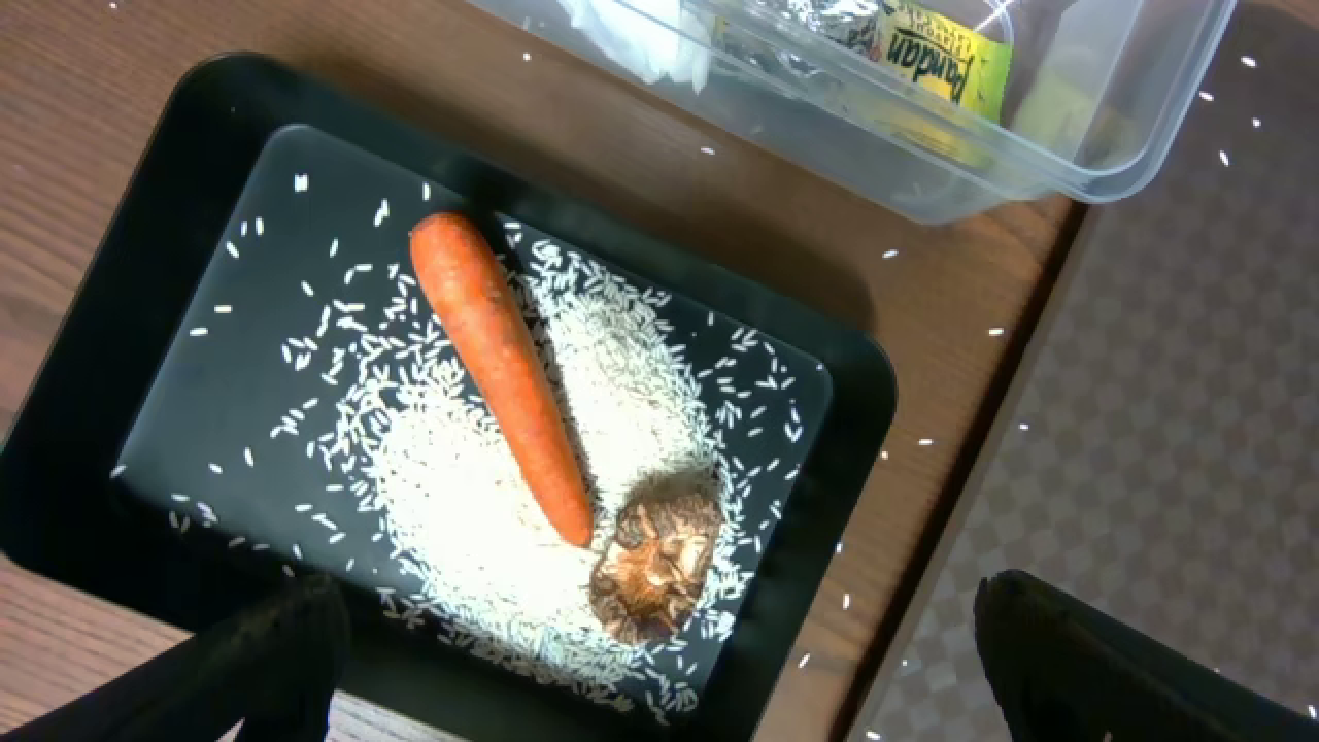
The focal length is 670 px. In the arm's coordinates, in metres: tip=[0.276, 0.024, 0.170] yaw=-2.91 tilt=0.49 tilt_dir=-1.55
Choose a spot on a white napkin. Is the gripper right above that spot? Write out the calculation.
White napkin: pixel (639, 42)
Spot straight below the gripper: (611, 463)
Gap right in the picture: about 0.007 m
Gap up in the picture: about 0.157 m
Picture right, in the arm's axes = (cos(yaw), sin(yaw)) = (cos(-2.91), sin(-2.91)) = (-0.973, -0.230)
Picture up, in the arm's axes = (-sin(yaw), cos(yaw)) = (0.230, -0.973)
Move = gap right * picture right + gap up * picture up = 0.007 * (-0.973, -0.230) + 0.157 * (0.230, -0.973) = (0.029, -0.154) m
Target = tip + move = (0.276, 0.024) + (0.029, -0.154) = (0.305, -0.130) m
Distance to move = sqrt(0.029^2 + (-0.154)^2) = 0.157 m
Lined up (within 0.02 m)? 0.157 >= 0.02, so no
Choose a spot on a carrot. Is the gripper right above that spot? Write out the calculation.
Carrot: pixel (456, 266)
Spot straight below the gripper: (611, 463)
Gap right in the picture: about -0.058 m
Gap up in the picture: about 0.073 m
Picture right, in the arm's axes = (cos(yaw), sin(yaw)) = (cos(-2.91), sin(-2.91)) = (-0.973, -0.230)
Picture up, in the arm's axes = (-sin(yaw), cos(yaw)) = (0.230, -0.973)
Move = gap right * picture right + gap up * picture up = -0.058 * (-0.973, -0.230) + 0.073 * (0.230, -0.973) = (0.073, -0.058) m
Target = tip + move = (0.276, 0.024) + (0.073, -0.058) = (0.349, -0.034) m
Distance to move = sqrt(0.073^2 + (-0.058)^2) = 0.093 m
Lined up (within 0.02 m)? 0.093 >= 0.02, so no
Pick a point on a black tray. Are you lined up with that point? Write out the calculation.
Black tray: pixel (79, 534)
Spot straight below the gripper: (611, 463)
Gap right in the picture: about -0.193 m
Gap up in the picture: about -0.024 m
Picture right, in the arm's axes = (cos(yaw), sin(yaw)) = (cos(-2.91), sin(-2.91)) = (-0.973, -0.230)
Picture up, in the arm's axes = (-sin(yaw), cos(yaw)) = (0.230, -0.973)
Move = gap right * picture right + gap up * picture up = -0.193 * (-0.973, -0.230) + (-0.024) * (0.230, -0.973) = (0.182, 0.068) m
Target = tip + move = (0.276, 0.024) + (0.182, 0.068) = (0.458, 0.092) m
Distance to move = sqrt(0.182^2 + 0.068^2) = 0.194 m
Lined up (within 0.02 m)? 0.194 >= 0.02, so no
